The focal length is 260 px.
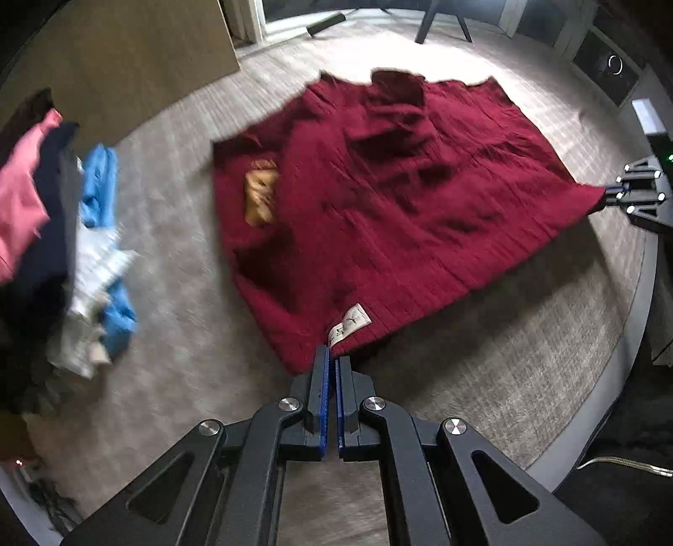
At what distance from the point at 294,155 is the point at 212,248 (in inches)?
3.69

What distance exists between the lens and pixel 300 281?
0.497 ft

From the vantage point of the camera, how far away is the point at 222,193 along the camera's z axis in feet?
0.61

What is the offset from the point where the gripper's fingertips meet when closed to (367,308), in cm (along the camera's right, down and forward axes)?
(1.7, -2.2, 0.4)

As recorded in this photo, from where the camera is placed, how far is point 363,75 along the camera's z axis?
0.23 m

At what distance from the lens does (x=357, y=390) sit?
8.6 centimetres

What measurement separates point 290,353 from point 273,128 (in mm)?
197

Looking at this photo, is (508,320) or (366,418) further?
(508,320)

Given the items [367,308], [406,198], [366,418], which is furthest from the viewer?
[406,198]

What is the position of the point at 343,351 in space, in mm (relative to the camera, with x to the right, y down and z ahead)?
(4, 33, 124)

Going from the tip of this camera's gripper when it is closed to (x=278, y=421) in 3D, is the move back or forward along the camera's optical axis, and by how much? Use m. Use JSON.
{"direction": "back", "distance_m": 0.064}

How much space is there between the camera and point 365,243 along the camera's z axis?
0.507 ft

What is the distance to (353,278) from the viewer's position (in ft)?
0.48

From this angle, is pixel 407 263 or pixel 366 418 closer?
pixel 366 418

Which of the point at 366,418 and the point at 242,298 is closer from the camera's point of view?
the point at 366,418

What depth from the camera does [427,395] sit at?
0.14m

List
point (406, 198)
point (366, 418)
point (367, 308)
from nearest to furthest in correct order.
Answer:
point (366, 418) → point (367, 308) → point (406, 198)

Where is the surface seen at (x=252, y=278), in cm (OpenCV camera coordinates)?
(-5.4, -0.4, 16.1)

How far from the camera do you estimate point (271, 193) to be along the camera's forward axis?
17.7cm

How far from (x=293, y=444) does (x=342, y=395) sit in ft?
0.09

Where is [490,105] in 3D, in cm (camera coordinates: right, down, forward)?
(18.8, -21.6, 21.4)

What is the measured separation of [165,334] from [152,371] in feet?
0.10

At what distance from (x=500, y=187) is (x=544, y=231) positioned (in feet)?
0.16

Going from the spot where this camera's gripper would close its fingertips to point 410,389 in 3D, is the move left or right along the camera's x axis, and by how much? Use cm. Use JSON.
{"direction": "right", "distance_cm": 4.6}

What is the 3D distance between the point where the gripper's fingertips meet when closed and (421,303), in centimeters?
5.2

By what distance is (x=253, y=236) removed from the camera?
169mm

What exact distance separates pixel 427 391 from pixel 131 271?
242 millimetres
